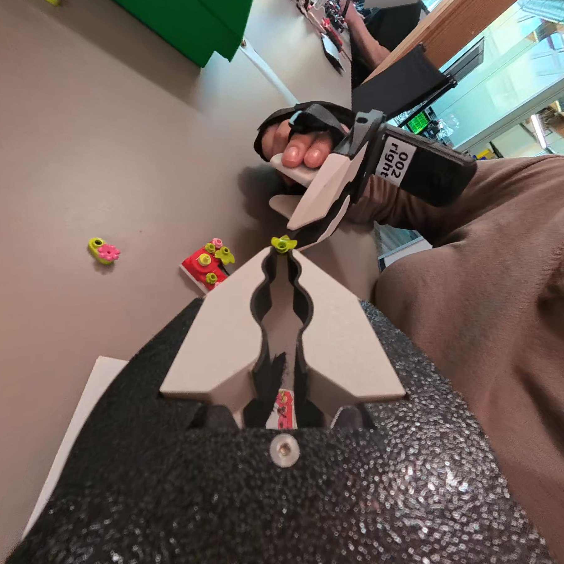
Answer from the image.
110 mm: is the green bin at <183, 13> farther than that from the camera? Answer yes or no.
yes

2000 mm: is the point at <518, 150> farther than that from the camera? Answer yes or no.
yes

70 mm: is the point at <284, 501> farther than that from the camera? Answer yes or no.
no

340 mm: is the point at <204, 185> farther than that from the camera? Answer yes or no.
no

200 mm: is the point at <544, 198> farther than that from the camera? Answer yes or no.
yes

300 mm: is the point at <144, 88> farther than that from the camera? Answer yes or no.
no

